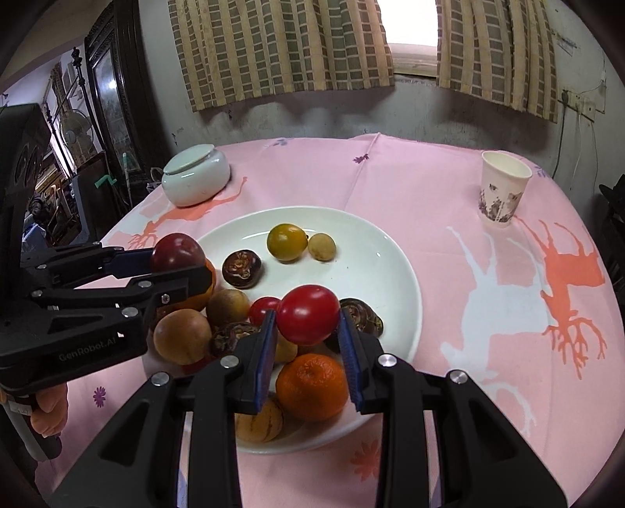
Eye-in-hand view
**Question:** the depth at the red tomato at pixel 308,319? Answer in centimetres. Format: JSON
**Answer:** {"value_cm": 10.8}

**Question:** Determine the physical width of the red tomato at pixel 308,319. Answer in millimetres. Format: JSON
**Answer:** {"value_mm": 32}

